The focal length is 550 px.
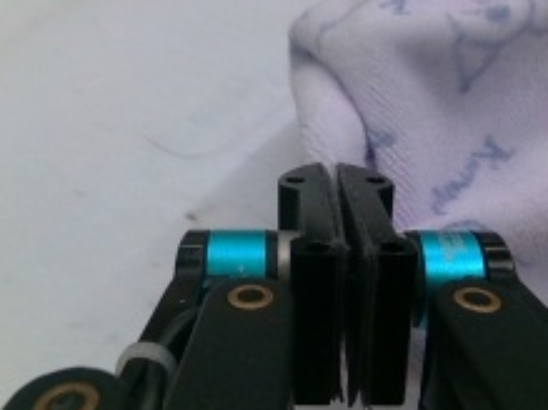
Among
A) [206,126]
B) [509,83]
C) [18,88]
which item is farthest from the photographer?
[18,88]

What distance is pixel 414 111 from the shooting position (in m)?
0.145

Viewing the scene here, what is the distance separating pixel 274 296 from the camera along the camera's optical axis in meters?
0.072

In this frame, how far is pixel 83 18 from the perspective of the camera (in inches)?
13.06

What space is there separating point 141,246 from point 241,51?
129mm

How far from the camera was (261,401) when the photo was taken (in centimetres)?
5.6

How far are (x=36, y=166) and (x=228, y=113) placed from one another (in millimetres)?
99

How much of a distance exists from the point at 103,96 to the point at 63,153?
0.135 ft

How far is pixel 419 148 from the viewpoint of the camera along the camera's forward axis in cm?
14.6

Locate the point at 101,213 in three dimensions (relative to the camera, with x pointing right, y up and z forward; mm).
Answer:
(-79, -4, 248)

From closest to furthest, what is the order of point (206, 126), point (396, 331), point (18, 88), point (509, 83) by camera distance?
point (396, 331) → point (509, 83) → point (206, 126) → point (18, 88)

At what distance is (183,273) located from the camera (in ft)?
0.274

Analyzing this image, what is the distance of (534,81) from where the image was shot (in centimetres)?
14.5

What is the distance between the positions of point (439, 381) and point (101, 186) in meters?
0.212

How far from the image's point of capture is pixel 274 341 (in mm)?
64

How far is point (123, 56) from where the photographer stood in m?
0.308

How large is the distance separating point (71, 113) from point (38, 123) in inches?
0.69

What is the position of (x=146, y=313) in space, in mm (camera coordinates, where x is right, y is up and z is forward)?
(-51, -43, 219)

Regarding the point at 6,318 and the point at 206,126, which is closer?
the point at 6,318

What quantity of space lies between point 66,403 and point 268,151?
0.684 ft

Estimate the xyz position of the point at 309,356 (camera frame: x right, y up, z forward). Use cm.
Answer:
(0.5, -2.4, 8.6)

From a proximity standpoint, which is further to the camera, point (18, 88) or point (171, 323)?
point (18, 88)

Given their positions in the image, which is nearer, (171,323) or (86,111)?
(171,323)
